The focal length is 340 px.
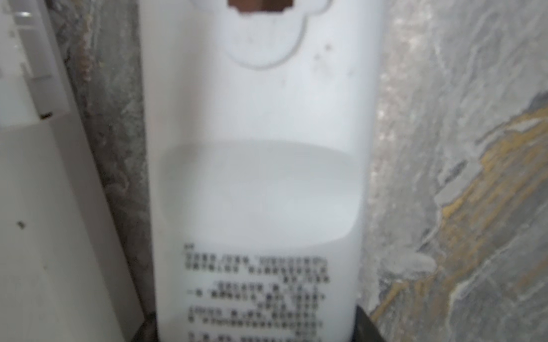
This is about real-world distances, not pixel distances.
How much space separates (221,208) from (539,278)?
3.85 inches

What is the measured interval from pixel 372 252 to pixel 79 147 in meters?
0.084

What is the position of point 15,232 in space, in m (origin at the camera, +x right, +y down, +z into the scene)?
(-0.062, 0.013, 0.077)

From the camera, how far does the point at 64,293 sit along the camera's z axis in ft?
0.277

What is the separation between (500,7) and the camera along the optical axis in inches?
3.11

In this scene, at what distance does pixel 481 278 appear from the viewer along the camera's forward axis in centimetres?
10.6

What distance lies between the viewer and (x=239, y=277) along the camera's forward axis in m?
0.075

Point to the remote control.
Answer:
(258, 191)

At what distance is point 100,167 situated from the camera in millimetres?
91

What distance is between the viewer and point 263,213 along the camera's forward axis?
0.070 m

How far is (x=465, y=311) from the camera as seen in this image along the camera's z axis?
110 millimetres

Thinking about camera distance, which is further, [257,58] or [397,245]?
[397,245]

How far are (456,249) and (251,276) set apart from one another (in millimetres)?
63

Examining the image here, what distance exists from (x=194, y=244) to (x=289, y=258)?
0.067 feet

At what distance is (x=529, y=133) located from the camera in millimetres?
90

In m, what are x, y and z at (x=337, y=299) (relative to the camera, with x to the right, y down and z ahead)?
(0.014, 0.027, 0.079)

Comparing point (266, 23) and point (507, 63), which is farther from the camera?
point (507, 63)
